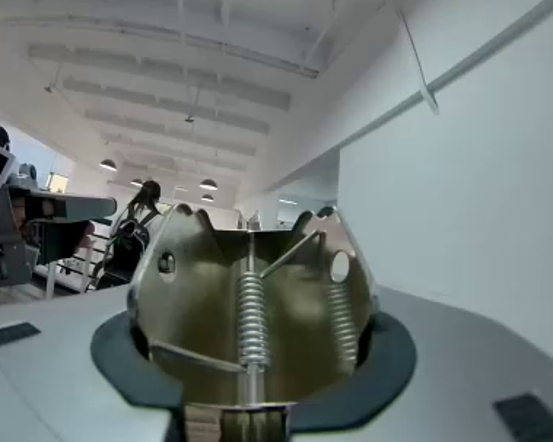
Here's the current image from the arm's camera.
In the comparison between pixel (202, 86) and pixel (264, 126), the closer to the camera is pixel (202, 86).
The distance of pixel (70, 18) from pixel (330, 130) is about 12.5 ft.
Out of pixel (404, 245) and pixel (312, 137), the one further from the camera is pixel (312, 137).
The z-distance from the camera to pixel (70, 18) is 4.4 ft.
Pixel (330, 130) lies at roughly 7.0 ft from the camera.
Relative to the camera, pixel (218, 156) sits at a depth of 20.2 ft.
